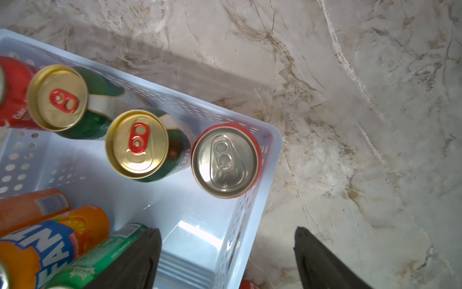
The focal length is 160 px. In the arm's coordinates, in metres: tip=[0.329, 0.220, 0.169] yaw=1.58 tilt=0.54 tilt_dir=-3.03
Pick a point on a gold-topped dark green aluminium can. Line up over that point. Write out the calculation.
Gold-topped dark green aluminium can: pixel (150, 140)
Where the gripper would land: (234, 187)
Offset right in the picture ≈ -0.067 m
Offset up in the picture ≈ 0.056 m
Picture right, in the arm's axes = (cos(yaw), sin(yaw)) = (cos(1.58), sin(1.58)) = (-0.009, 1.000)
Picture up, in the arm's axes = (-sin(yaw), cos(yaw)) = (-1.000, -0.009)
Move = offset right × picture right + offset up × picture up = -0.067 × (-0.009, 1.000) + 0.056 × (-1.000, -0.009) = (-0.055, -0.068) m
Target = tip + move = (0.329, 0.220) + (-0.055, -0.068) = (0.274, 0.152) m
Distance to move = √((-0.055)² + (-0.068)²) = 0.087 m
Lined up before the move (within 0.02 m)? 0.087 ≥ 0.02, so no
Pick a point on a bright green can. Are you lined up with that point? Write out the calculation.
Bright green can: pixel (84, 269)
Where the gripper would land: (234, 187)
Offset right in the picture ≈ -0.134 m
Offset up in the picture ≈ -0.054 m
Picture right, in the arm's axes = (cos(yaw), sin(yaw)) = (cos(1.58), sin(1.58)) = (-0.009, 1.000)
Picture up, in the arm's axes = (-sin(yaw), cos(yaw)) = (-1.000, -0.009)
Move = offset right × picture right + offset up × picture up = -0.134 × (-0.009, 1.000) + (-0.054) × (-1.000, -0.009) = (0.055, -0.134) m
Target = tip + move = (0.329, 0.220) + (0.055, -0.134) = (0.384, 0.086) m
Distance to move = √(0.055² + (-0.134)²) = 0.145 m
Lined up (within 0.02 m)? 0.145 ≥ 0.02, so no
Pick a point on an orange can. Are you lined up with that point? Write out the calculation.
Orange can: pixel (39, 249)
Where the gripper would land: (234, 187)
Offset right in the picture ≈ -0.185 m
Offset up in the picture ≈ -0.041 m
Picture right, in the arm's axes = (cos(yaw), sin(yaw)) = (cos(1.58), sin(1.58)) = (-0.009, 1.000)
Picture up, in the arm's axes = (-sin(yaw), cos(yaw)) = (-1.000, -0.009)
Move = offset right × picture right + offset up × picture up = -0.185 × (-0.009, 1.000) + (-0.041) × (-1.000, -0.009) = (0.043, -0.185) m
Target = tip + move = (0.329, 0.220) + (0.043, -0.185) = (0.372, 0.035) m
Distance to move = √(0.043² + (-0.185)²) = 0.190 m
Lined up (within 0.02 m)? 0.190 ≥ 0.02, so no
